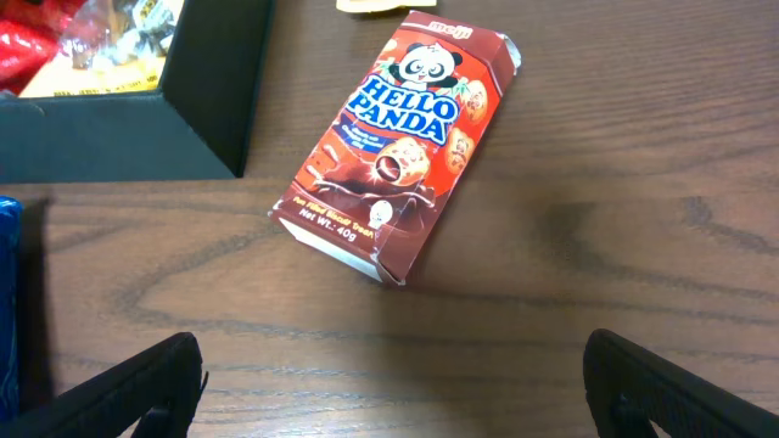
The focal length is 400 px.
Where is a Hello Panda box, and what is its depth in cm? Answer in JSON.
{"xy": [360, 205], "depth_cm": 17.7}
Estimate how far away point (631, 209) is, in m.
0.21
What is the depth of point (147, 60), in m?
0.21
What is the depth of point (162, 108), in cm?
17.2
